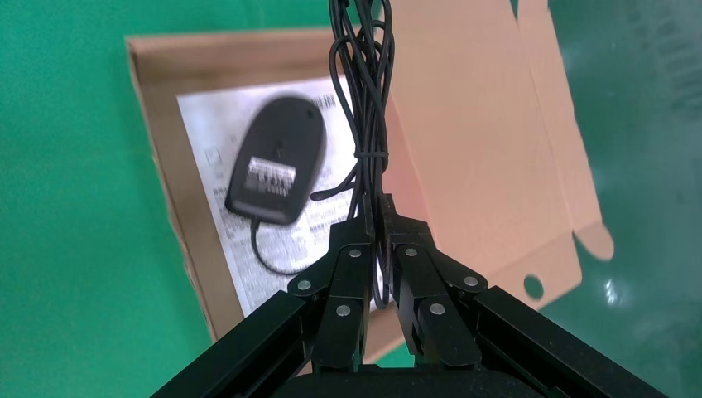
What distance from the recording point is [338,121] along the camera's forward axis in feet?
1.094

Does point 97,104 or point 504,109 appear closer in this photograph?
point 97,104

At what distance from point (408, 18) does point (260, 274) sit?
25.1 centimetres

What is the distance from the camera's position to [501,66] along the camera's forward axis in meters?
0.365

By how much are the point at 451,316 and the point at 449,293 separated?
0.051 ft

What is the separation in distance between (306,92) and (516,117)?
214 millimetres

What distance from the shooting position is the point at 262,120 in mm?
283

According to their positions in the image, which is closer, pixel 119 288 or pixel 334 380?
pixel 334 380

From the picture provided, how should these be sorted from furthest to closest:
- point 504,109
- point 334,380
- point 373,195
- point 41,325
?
point 504,109 → point 41,325 → point 373,195 → point 334,380

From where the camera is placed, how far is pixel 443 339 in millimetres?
80

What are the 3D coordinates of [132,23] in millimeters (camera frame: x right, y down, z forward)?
(-159, -129, 257)

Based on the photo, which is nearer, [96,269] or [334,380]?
[334,380]

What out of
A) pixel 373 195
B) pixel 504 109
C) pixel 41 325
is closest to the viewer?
pixel 373 195

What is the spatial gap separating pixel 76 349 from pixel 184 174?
5.04 inches

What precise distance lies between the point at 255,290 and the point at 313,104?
0.157m

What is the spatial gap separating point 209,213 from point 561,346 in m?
0.245

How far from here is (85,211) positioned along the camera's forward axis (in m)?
0.231

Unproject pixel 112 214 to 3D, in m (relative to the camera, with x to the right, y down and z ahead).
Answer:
(-0.160, 0.008, 0.238)

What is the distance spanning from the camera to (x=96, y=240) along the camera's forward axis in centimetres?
23.3

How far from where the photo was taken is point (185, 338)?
9.94 inches

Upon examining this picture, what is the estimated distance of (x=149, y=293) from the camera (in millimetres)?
244

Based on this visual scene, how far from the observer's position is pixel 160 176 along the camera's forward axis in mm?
253

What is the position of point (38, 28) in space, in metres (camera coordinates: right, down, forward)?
(-0.202, -0.112, 0.230)
